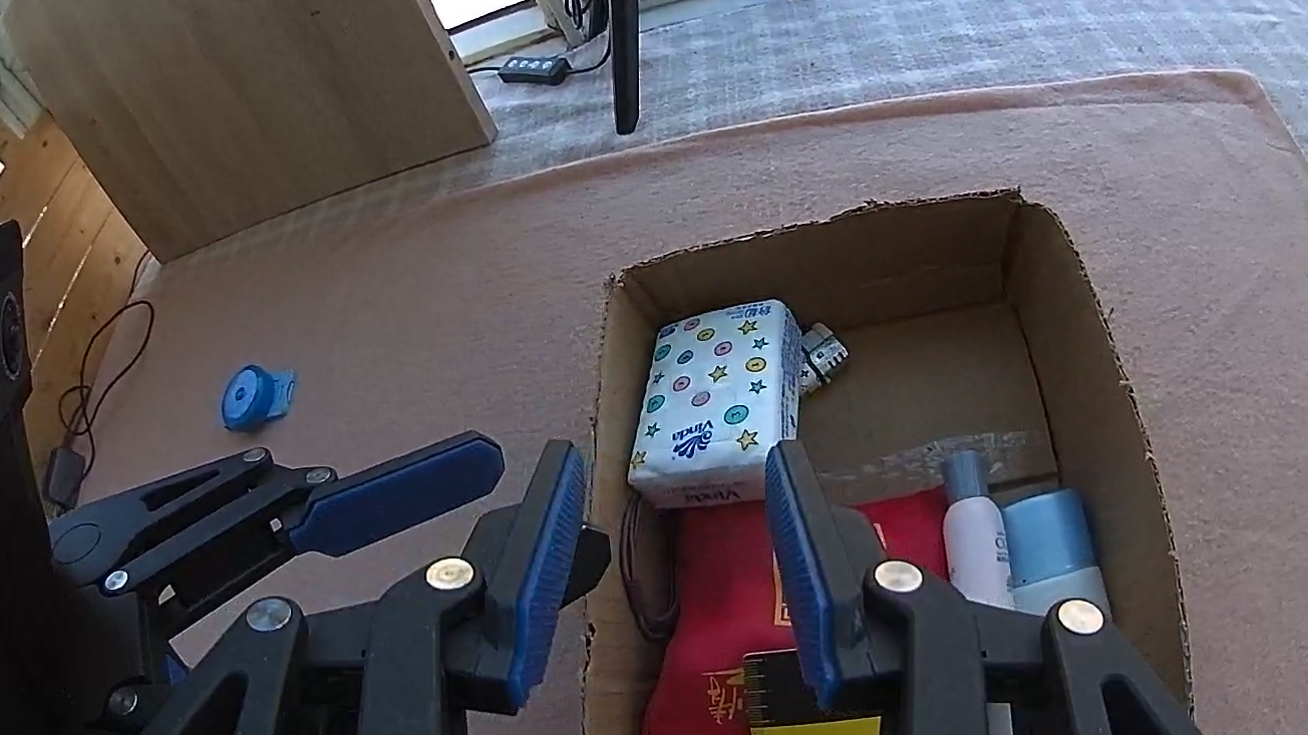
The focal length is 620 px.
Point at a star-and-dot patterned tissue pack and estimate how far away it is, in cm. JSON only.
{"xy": [720, 405], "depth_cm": 20.5}
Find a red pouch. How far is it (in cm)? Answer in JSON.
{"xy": [720, 606], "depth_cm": 17.6}
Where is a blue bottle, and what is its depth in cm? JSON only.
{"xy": [1054, 546], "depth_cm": 15.7}
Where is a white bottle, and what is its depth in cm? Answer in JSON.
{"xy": [975, 535], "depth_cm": 16.3}
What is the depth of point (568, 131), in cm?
41.0
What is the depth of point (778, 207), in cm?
31.3
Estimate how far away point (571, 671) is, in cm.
21.7
